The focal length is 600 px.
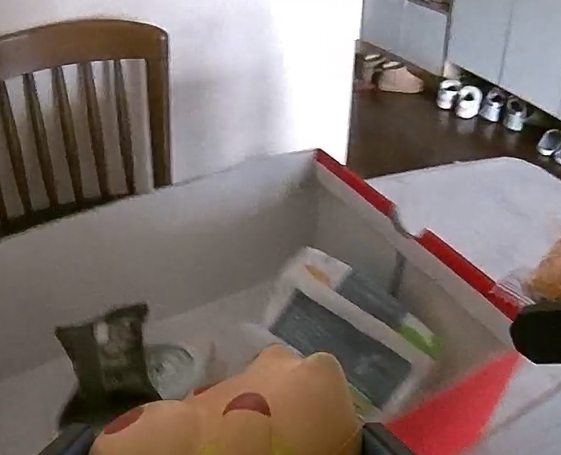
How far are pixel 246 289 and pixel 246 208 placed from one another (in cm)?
7.4

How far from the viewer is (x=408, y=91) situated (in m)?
2.813

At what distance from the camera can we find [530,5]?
7.146ft

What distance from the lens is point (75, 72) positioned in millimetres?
1050

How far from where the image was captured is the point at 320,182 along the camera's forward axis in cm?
44.0

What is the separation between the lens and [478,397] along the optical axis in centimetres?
29.1

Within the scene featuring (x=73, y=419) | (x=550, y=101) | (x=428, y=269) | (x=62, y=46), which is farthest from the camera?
(x=550, y=101)

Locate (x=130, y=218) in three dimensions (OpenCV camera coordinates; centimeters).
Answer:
(-9.5, -0.6, 37.4)

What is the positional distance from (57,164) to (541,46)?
1957mm

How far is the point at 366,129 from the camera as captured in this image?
2488 millimetres

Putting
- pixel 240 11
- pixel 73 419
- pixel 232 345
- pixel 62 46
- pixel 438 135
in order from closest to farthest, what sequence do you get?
pixel 73 419
pixel 232 345
pixel 62 46
pixel 240 11
pixel 438 135

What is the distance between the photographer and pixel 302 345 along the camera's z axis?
0.379 meters

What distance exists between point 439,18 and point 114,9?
2001 millimetres

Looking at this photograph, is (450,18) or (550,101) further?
(450,18)

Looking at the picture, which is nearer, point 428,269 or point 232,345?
point 428,269

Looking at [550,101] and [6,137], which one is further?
[550,101]

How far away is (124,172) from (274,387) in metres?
1.074

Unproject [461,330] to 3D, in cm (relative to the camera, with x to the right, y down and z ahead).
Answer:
(10.9, 6.0, 34.5)

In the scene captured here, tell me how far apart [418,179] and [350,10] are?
0.840 meters

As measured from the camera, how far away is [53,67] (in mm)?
1000

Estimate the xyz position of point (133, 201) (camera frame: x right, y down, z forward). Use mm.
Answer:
(-92, -17, 369)

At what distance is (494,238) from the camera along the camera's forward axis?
0.540 meters

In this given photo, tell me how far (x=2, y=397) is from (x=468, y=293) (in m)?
0.307
